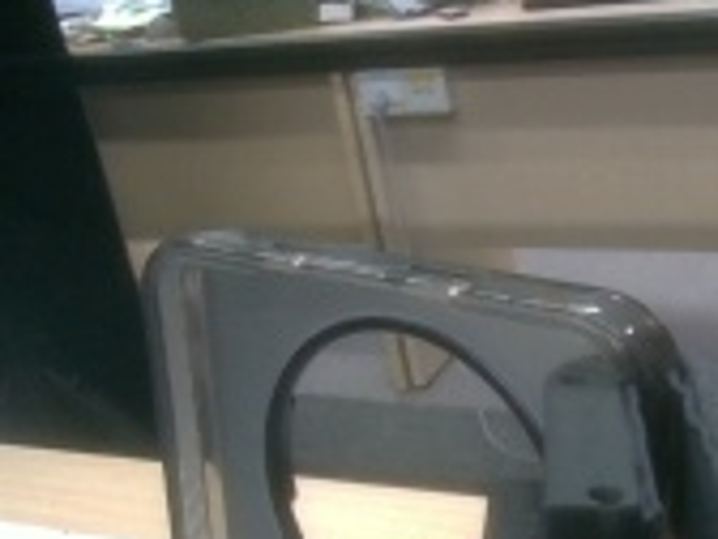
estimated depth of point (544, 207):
171.1 cm.
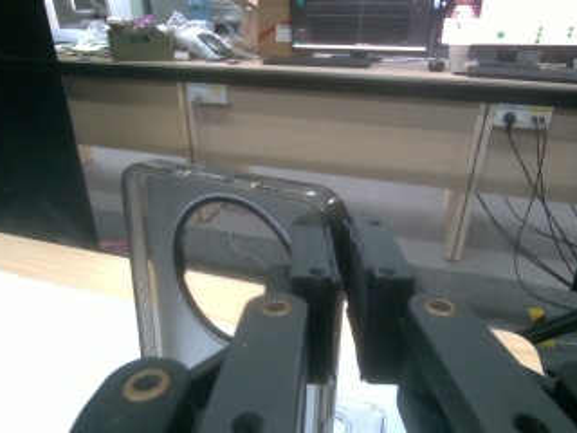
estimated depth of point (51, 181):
142.5 cm.
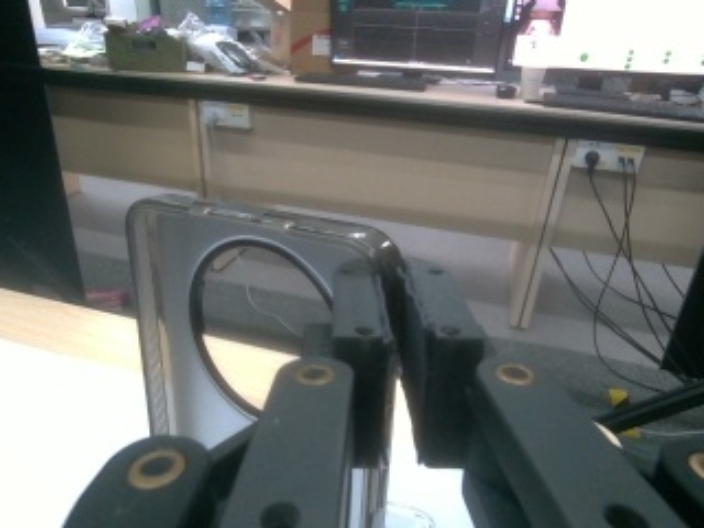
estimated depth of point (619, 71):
156.5 cm.
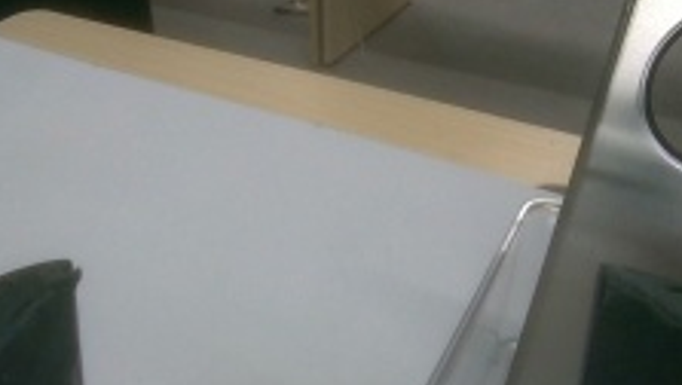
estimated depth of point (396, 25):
216.5 cm.
